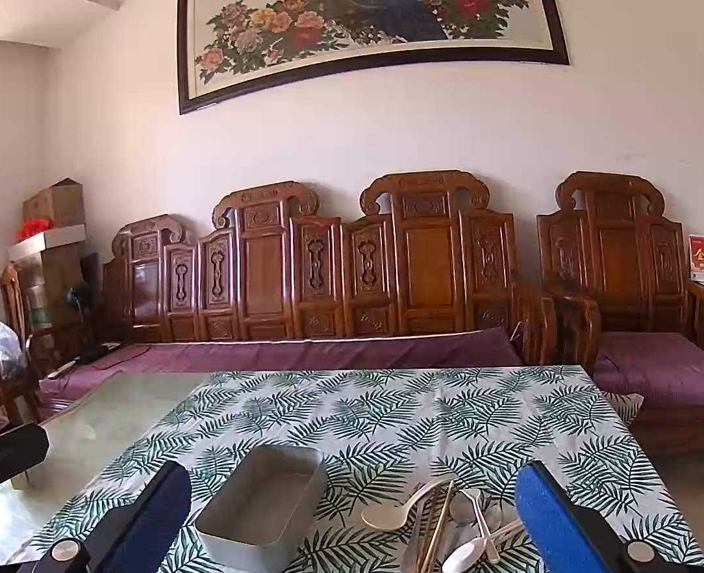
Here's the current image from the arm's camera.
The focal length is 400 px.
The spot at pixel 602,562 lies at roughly six centimetres from the camera.
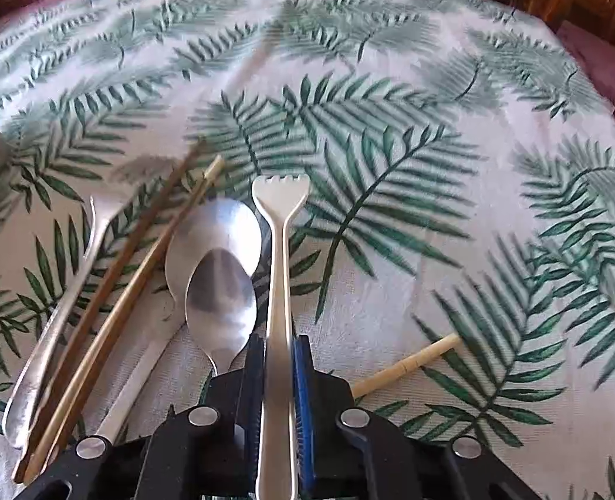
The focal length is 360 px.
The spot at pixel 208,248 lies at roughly fifteen centimetres from the camera.
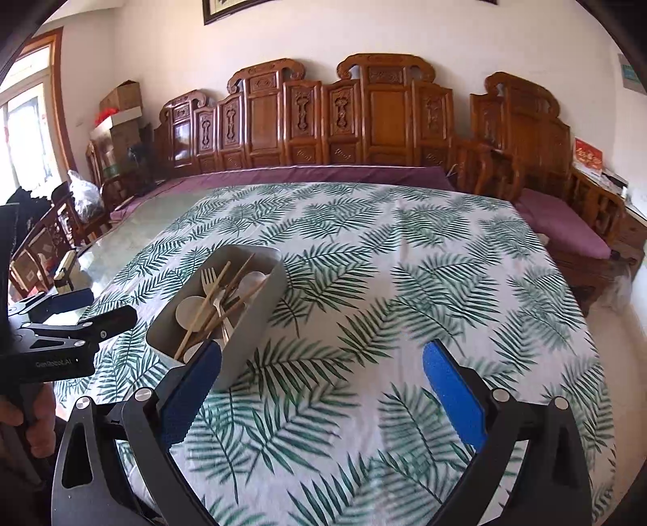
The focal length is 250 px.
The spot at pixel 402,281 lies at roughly thirty-six centimetres from the camera.
